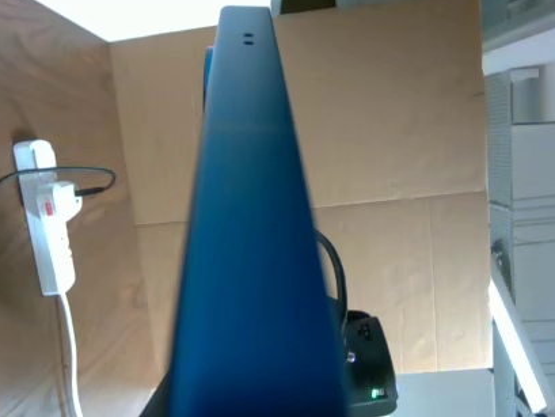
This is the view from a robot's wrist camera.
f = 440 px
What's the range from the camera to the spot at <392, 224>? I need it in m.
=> about 0.978 metres
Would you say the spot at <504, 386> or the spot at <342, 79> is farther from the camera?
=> the spot at <504, 386>
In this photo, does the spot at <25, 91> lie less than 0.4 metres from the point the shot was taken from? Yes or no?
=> no
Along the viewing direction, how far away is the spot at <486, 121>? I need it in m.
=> about 0.940 metres
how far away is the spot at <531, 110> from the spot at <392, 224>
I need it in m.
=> about 2.885 metres
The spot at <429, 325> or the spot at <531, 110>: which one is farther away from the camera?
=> the spot at <531, 110>
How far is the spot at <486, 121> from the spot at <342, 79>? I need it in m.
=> about 0.307 metres
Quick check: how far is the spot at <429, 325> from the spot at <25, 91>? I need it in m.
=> about 0.919 metres
